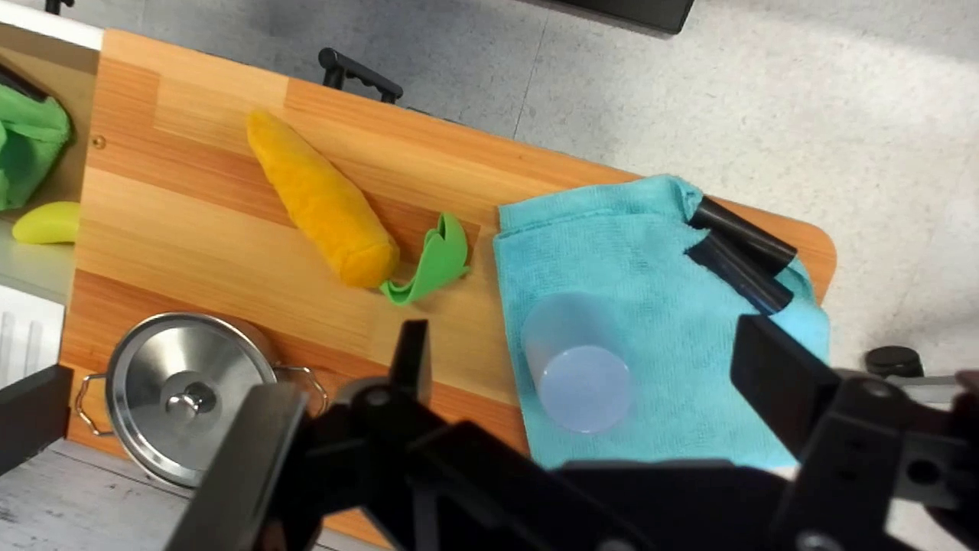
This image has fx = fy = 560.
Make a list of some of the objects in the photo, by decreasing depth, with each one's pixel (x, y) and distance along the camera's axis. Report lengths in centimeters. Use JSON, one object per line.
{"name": "yellow toy banana", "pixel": [57, 222], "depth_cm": 41.7}
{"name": "stainless steel pot", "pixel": [177, 382], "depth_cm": 29.6}
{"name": "blue towel", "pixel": [626, 245], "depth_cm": 27.9}
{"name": "green cloth", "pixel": [443, 259], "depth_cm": 26.8}
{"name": "yellow plush carrot", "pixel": [329, 209], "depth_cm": 26.6}
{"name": "black cylindrical handle", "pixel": [772, 255], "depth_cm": 26.2}
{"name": "black cylindrical handle", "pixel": [714, 252], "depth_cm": 25.9}
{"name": "translucent plastic cup", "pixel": [583, 381], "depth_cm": 23.2}

